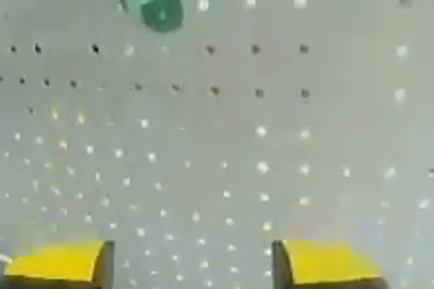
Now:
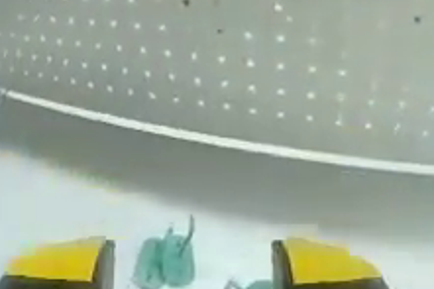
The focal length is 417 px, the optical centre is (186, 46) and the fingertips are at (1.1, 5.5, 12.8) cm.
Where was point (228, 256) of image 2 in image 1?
out of view
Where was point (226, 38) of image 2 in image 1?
[210, 230]
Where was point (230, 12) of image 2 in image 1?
[216, 201]
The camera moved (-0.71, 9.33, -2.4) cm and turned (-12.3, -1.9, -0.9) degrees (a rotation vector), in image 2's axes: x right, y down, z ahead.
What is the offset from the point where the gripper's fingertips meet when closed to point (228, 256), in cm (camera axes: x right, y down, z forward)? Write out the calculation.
Match in image 1: out of view, so can't triangulate
Depth ≈ 29.1 cm
Right of the camera ≈ 3.2 cm
Down from the camera ≈ 16.2 cm
Offset = (right, down, depth) - fingertips = (3.2, 16.2, 29.1) - (1.1, 5.5, 12.8) = (2.1, 10.7, 16.3) cm
Would closing now pinch that exact spot? no
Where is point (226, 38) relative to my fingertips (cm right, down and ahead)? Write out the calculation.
Match in image 1: (210, 230)
Lens distortion: too large to triangulate
Depth ≈ 33.9 cm
Right of the camera = (x - centre x) × depth / focal length = (226 - 186) × 33.9 / 417 = 3.3 cm
Down from the camera = (y - centre y) × depth / focal length = (38 - 46) × 33.9 / 417 = -0.7 cm
Offset = (right, down, depth) - fingertips = (3.3, -0.7, 33.9) - (1.1, 5.5, 12.8) = (2.2, -6.2, 21.1) cm
Would closing now pinch that exact spot? no
